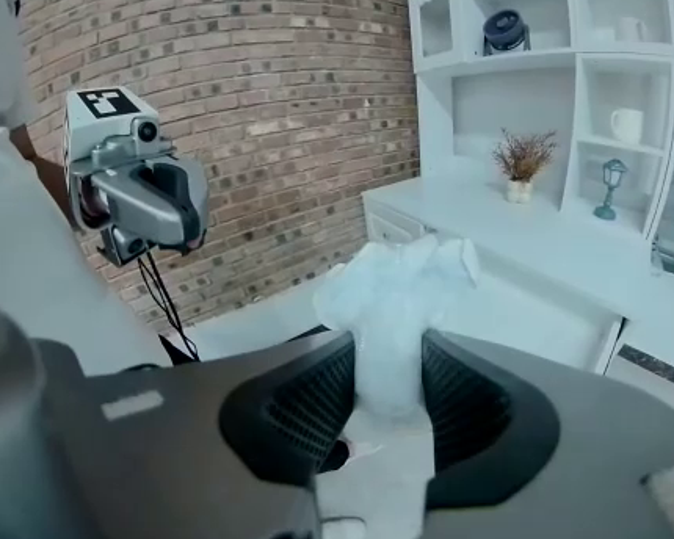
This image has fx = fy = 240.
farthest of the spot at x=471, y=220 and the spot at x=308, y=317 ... spot at x=308, y=317
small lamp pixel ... x=610, y=185
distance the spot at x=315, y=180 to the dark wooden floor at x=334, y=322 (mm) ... dark wooden floor not found
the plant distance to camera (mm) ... 534
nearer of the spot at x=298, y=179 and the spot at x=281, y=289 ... spot at x=298, y=179
